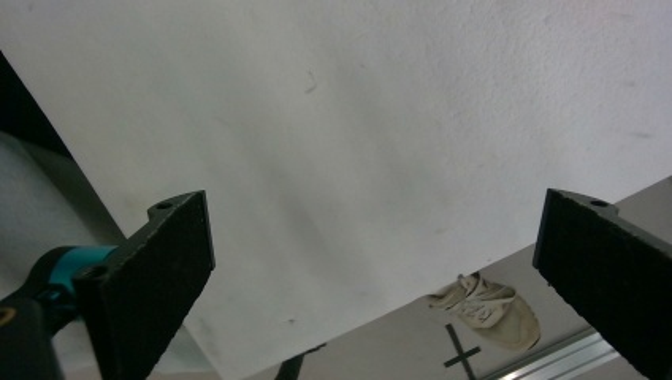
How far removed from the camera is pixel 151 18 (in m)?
0.131

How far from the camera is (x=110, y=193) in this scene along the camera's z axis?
0.141 metres

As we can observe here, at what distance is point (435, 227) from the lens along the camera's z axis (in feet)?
0.498

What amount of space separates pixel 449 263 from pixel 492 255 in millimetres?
20

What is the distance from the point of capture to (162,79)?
0.135 m

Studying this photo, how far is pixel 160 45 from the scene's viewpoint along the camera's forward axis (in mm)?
133

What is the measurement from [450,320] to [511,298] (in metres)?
0.183

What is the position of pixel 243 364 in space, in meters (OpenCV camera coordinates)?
(-0.042, 0.081, 0.158)

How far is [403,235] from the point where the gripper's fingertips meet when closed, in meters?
0.046

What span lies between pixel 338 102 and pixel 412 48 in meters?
0.037

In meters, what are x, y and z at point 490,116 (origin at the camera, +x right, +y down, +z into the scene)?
(0.065, -0.031, 0.145)

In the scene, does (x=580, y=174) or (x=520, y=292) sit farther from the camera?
(x=520, y=292)

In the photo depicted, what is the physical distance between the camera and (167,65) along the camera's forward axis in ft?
0.440

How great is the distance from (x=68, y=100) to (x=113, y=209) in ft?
0.151

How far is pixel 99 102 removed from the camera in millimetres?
135

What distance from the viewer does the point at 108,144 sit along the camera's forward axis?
13.8 centimetres

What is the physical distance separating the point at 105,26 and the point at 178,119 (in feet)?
0.141

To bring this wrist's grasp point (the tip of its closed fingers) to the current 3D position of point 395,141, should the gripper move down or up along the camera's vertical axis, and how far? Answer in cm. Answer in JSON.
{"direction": "up", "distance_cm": 2.7}

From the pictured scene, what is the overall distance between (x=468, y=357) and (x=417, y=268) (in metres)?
0.737

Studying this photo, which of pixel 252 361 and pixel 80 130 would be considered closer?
pixel 80 130

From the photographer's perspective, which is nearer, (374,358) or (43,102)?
(43,102)

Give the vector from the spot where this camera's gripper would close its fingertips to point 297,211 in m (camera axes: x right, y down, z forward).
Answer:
(-0.025, 0.003, 0.034)

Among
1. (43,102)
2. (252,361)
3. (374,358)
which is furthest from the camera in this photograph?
(374,358)

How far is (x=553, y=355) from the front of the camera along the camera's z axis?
0.774 meters

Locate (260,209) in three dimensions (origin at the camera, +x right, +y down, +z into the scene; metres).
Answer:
(-0.032, 0.009, 0.146)

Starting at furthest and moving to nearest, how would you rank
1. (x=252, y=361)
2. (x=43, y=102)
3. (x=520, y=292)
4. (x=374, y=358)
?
(x=374, y=358) > (x=520, y=292) > (x=252, y=361) > (x=43, y=102)

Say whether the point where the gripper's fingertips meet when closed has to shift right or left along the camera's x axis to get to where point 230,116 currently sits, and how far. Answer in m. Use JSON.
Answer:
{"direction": "left", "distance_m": 0.051}
